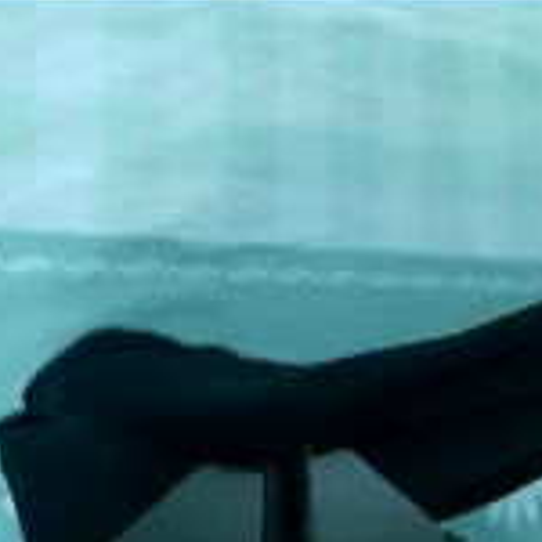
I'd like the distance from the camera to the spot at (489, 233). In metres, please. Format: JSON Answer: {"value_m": 0.626}
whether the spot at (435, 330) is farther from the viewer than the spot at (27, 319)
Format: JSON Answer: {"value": true}
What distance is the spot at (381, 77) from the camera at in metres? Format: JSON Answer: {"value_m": 0.600}
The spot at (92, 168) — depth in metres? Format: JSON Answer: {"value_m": 0.512}
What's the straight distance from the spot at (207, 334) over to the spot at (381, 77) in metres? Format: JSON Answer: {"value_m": 0.218}
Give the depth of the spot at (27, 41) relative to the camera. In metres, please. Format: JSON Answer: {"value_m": 0.506}
